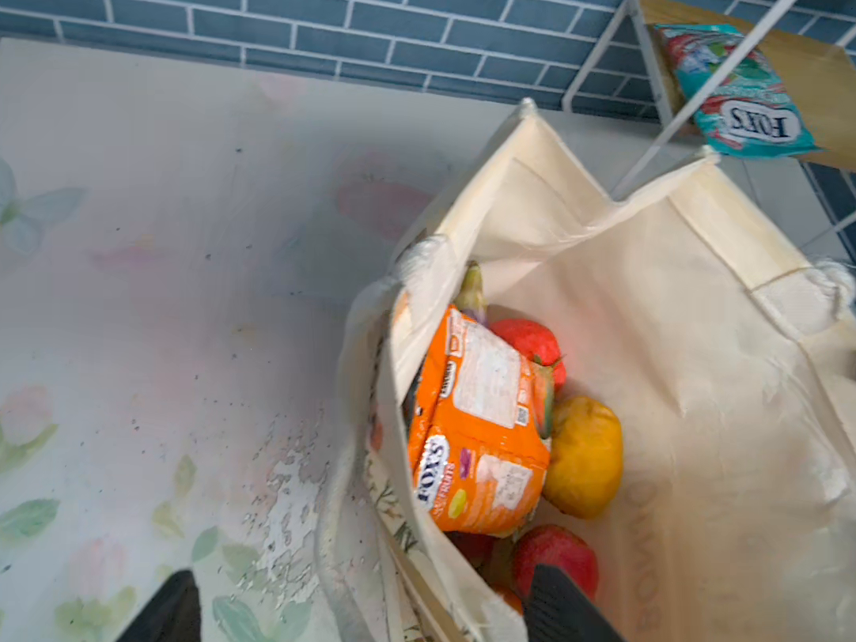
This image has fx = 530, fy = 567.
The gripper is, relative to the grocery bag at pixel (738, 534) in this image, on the left.
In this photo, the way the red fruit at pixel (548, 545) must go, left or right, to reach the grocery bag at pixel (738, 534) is right.
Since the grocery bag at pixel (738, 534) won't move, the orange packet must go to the right in the image to meet it.
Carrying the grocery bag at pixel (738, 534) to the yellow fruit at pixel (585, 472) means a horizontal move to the left in the frame.
